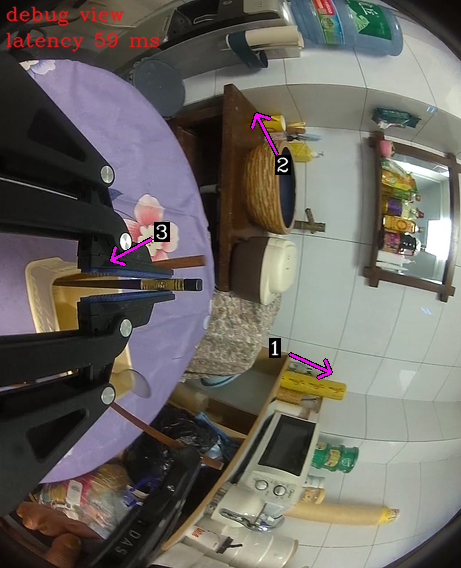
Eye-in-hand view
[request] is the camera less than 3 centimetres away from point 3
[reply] No
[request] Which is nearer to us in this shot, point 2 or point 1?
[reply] Point 2
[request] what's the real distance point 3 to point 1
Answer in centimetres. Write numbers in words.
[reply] One hundred thirty-seven centimetres
